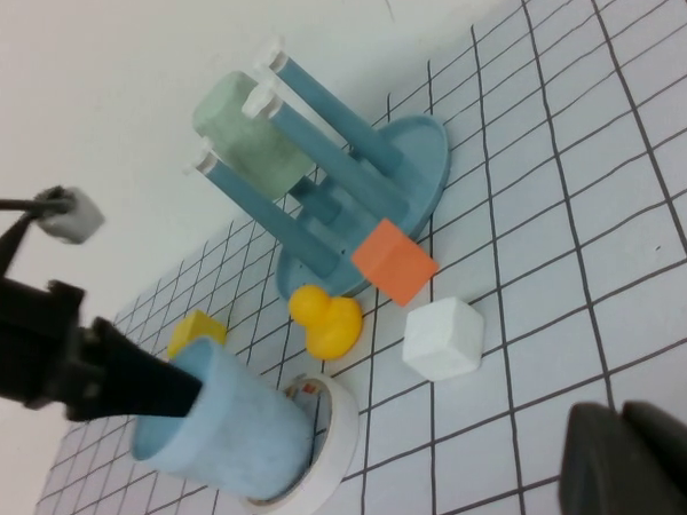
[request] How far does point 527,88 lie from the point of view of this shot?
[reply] 17.1 in
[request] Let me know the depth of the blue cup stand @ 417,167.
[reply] 18.4 in
